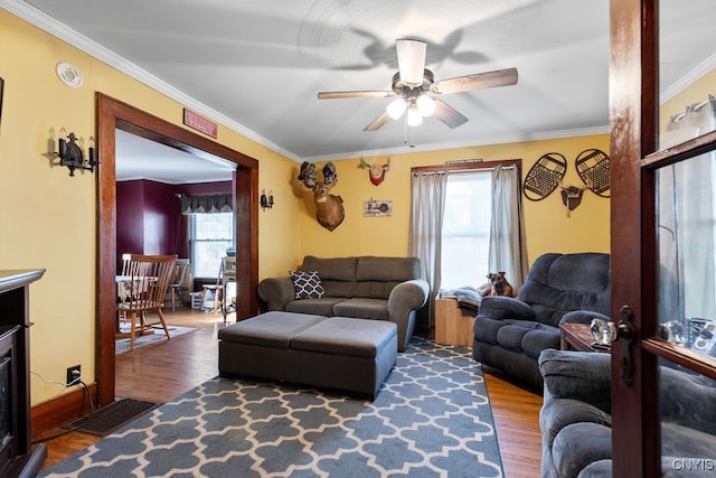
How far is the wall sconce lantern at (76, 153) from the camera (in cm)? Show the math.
Opposite edges: (54, 154), (98, 154)
True size ≈ 26.7 cm
Size in pixels = 98 − 54 = 44 px
Focal length ≈ 340 px
Distance = focal length × true size ÷ size in pixels = 340 × 26.7 ÷ 44 = 206.3 cm
